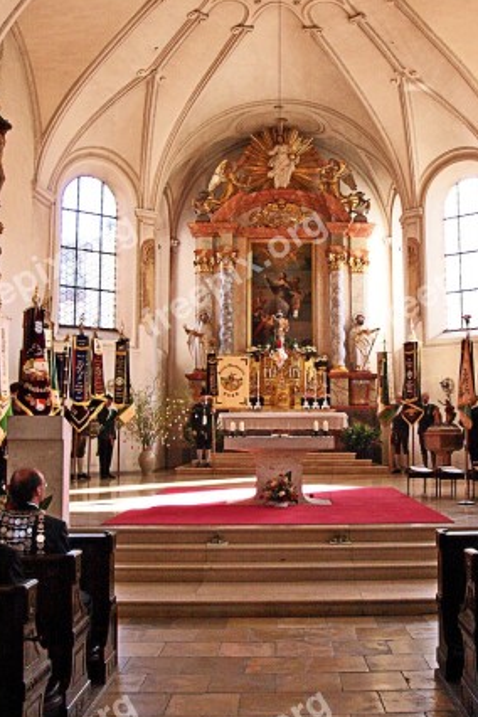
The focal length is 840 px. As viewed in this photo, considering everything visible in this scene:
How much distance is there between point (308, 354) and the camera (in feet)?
63.0

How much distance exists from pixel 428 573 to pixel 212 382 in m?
11.5

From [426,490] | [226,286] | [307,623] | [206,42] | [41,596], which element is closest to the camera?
[41,596]

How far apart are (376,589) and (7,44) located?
37.4 ft

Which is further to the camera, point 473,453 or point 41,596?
point 473,453

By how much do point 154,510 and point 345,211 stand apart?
11285 mm

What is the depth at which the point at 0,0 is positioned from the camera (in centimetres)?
1087

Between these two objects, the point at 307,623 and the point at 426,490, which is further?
the point at 426,490

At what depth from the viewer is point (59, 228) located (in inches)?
679

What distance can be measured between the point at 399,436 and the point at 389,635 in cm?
1127

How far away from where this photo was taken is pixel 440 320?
18.1 metres

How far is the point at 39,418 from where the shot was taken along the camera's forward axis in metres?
8.99

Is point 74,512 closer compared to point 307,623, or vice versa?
point 307,623

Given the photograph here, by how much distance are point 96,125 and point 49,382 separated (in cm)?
693

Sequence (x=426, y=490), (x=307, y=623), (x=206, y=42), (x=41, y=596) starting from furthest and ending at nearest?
1. (x=206, y=42)
2. (x=426, y=490)
3. (x=307, y=623)
4. (x=41, y=596)

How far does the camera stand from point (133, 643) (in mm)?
6122

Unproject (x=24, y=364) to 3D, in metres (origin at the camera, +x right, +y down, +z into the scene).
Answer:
(-3.22, 0.08, 12.84)

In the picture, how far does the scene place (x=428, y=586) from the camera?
24.5 feet

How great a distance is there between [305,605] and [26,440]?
3666 mm

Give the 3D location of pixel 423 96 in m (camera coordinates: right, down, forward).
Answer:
(3.76, -5.34, 16.88)

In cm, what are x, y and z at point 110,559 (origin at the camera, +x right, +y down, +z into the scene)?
(-84, 132, 563)

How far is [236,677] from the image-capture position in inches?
206
